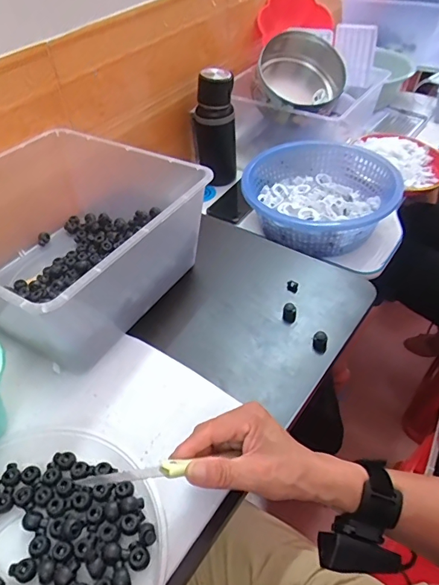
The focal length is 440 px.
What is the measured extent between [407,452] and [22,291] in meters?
1.325

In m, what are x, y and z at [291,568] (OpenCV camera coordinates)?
(0.082, 0.312, 0.502)

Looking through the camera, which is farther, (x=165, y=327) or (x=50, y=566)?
(x=165, y=327)

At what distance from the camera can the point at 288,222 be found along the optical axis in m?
0.735

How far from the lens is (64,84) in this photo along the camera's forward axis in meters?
0.664

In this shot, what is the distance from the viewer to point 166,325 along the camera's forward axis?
597mm

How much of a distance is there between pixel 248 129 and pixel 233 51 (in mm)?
161

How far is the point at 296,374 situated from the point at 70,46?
0.556 metres

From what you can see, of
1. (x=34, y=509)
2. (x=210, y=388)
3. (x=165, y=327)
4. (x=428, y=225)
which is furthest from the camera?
(x=428, y=225)

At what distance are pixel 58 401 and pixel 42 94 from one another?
1.461 feet

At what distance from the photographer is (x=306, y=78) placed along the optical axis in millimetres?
1050

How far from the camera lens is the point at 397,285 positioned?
1024 millimetres

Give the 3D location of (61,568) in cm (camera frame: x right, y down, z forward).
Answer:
(-13.1, 22.8, 36.6)

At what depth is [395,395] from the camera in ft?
4.933

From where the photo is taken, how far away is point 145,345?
0.537m

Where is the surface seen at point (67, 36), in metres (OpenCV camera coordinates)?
(-0.215, -0.362, 0.628)

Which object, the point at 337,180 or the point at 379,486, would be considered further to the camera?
the point at 337,180

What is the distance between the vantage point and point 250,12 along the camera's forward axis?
3.000 feet

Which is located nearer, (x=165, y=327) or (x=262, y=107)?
(x=165, y=327)

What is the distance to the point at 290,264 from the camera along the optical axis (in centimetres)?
63.8

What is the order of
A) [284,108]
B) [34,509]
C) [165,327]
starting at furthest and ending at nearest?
1. [284,108]
2. [165,327]
3. [34,509]

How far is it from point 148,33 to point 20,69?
0.281 m

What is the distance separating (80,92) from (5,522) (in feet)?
1.957
